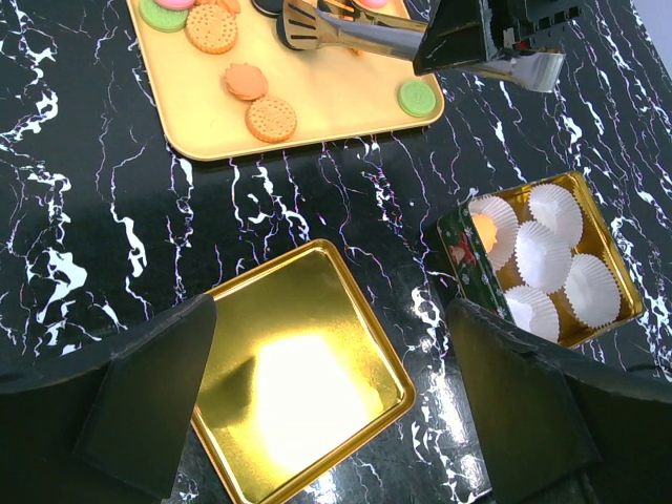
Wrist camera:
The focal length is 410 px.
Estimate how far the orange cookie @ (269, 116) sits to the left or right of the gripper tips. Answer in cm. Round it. 7 centimetres to the left
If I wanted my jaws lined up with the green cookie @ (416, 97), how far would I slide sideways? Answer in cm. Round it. 9 centimetres to the right
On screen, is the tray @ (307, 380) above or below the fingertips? below
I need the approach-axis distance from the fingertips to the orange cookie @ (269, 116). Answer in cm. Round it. 28 centimetres
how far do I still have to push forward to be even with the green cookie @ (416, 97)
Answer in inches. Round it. 14 inches
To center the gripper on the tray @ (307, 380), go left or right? left
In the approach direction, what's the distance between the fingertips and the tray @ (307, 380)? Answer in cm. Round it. 6 centimetres
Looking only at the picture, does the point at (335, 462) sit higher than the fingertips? no
